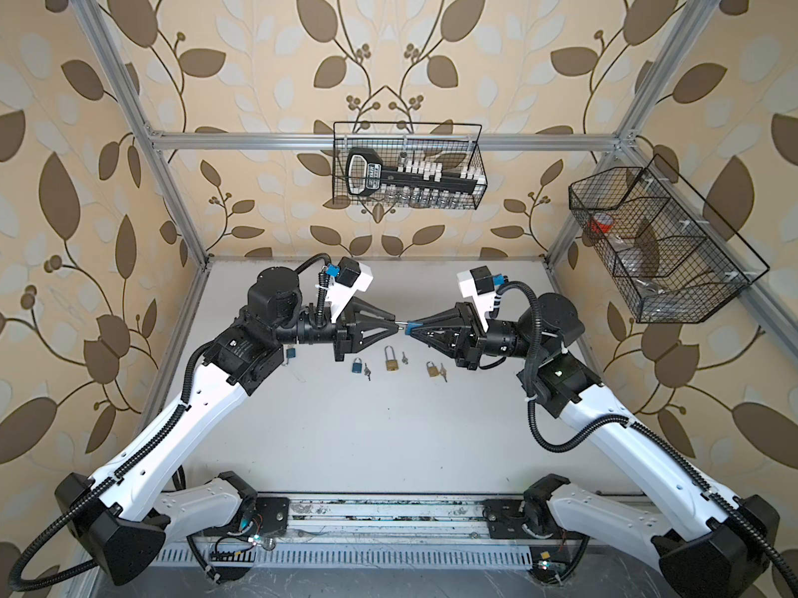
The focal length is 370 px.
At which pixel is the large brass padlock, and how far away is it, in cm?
(392, 364), 97.2 cm
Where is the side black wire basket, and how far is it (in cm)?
(649, 231), 81.8 cm
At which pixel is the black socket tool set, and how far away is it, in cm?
(413, 181), 84.7 cm
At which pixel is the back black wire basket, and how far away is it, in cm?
(399, 165), 83.2 cm
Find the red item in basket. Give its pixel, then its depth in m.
(602, 222), 0.893 m
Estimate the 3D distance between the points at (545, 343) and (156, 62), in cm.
97.2
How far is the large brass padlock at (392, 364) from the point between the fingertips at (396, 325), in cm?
41.4
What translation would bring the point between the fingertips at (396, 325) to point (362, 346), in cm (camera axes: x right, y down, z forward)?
-5.5, 3.1, -1.9
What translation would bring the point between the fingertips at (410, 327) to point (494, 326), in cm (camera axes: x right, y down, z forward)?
12.5, -0.4, -1.9
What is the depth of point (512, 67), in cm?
82.2
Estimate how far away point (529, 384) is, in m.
0.533
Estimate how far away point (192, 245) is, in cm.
120.7
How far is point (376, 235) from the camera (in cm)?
120.1
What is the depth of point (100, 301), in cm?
79.5
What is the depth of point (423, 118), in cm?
91.0
